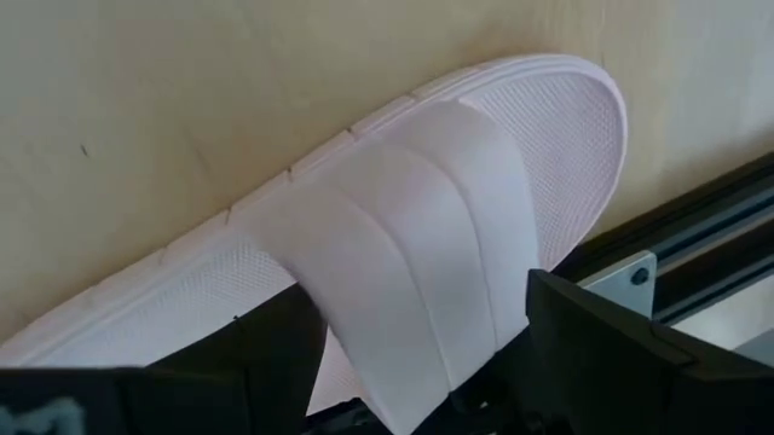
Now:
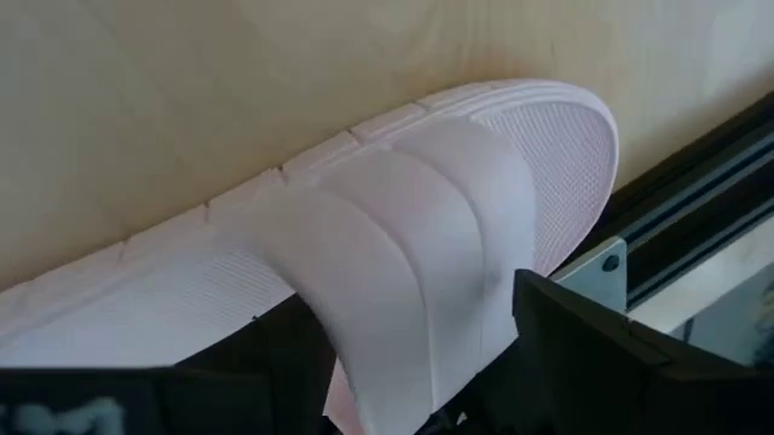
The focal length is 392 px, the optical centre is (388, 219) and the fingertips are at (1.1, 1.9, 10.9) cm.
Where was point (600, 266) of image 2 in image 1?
[628, 278]
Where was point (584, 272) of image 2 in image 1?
[611, 282]
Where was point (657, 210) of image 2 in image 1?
[696, 228]
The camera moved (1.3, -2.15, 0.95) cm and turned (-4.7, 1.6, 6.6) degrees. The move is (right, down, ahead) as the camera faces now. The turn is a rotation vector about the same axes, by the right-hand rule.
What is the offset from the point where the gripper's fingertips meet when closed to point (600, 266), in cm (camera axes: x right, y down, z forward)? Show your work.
Match in image 1: (628, 278)
Lens distortion: small
Corrected for the turn = (628, 278) rotated by (4.7, -1.6, -6.6) degrees = (615, 218)
Shift in y = 218 - 266 = -48 px
Pixels from centre = 218 - 219 = -1 px
Depth = (focal length * move down - pixels from centre * move ahead) / shift = (392 * (-2.15) - (-1) * 0.95) / (-48) = (-842.8 - (-0.95)) / (-48) = -841.85 / (-48) = 17.5 cm
Right of the camera = (x - centre x) * depth / focal length = (600 - 388) * 17.5 / 392 = 9.5 cm
Down from the camera = (y - centre y) * depth / focal length = (266 - 219) * 17.5 / 392 = 2.1 cm
From the fingertips = (right, down, depth) - fingertips = (9.5, 2.1, 17.5) - (1.1, 1.9, 10.9) = (8.4, 0.2, 6.6) cm
Between the fingers? no
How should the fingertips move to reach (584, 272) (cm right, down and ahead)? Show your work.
Match in image 1: (611, 282)
Lens distortion: small
Corrected for the turn = (611, 282) rotated by (4.7, -1.6, -6.6) degrees = (599, 224)
Shift in y = 224 - 272 = -48 px
Pixels from centre = 224 - 219 = 5 px
Depth = (focal length * move down - pixels from centre * move ahead) / shift = (392 * (-2.15) - 5 * 0.95) / (-48) = (-842.8 - 4.75) / (-48) = -847.55 / (-48) = 17.7 cm
Right of the camera = (x - centre x) * depth / focal length = (584 - 388) * 17.7 / 392 = 8.8 cm
Down from the camera = (y - centre y) * depth / focal length = (272 - 219) * 17.7 / 392 = 2.4 cm
From the fingertips = (right, down, depth) - fingertips = (8.8, 2.4, 17.7) - (1.1, 1.9, 10.9) = (7.7, 0.5, 6.8) cm
Between the fingers? no
